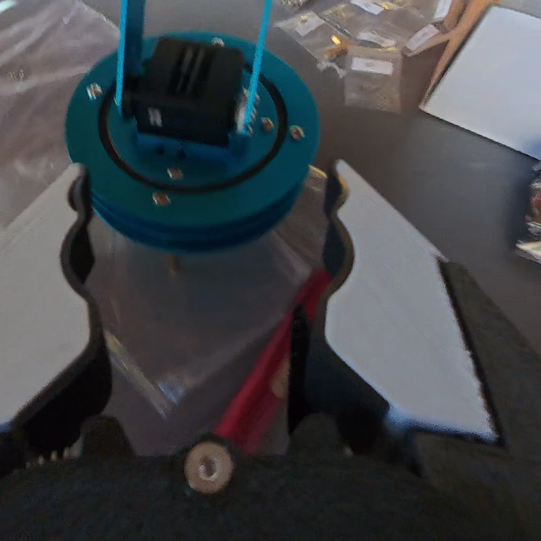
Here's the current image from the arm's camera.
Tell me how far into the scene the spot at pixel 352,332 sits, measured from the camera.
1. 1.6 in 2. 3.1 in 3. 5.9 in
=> 2
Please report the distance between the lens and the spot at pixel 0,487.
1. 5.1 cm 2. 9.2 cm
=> 1
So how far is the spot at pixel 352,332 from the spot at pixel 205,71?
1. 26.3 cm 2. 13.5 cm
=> 2
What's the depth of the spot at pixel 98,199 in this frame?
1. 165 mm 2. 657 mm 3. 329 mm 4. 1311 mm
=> 1
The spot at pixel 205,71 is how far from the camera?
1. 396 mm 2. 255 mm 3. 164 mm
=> 3
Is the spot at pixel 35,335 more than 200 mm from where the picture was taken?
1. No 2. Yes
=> 1
